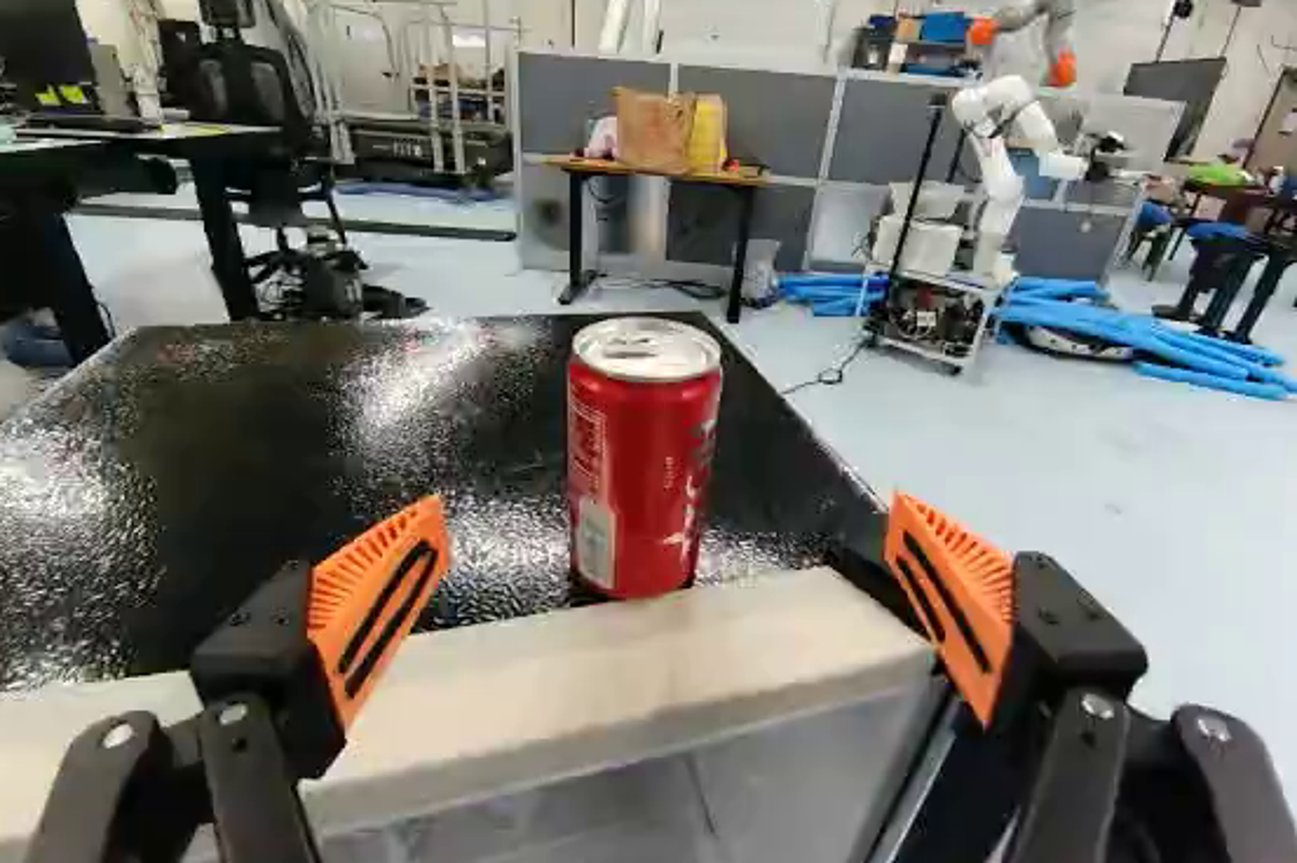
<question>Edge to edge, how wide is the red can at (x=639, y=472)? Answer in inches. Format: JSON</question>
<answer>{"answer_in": 2.1}</answer>
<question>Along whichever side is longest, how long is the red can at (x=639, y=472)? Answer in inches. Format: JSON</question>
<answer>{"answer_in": 4.4}</answer>
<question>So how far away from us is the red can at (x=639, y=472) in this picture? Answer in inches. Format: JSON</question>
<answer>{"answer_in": 7.8}</answer>
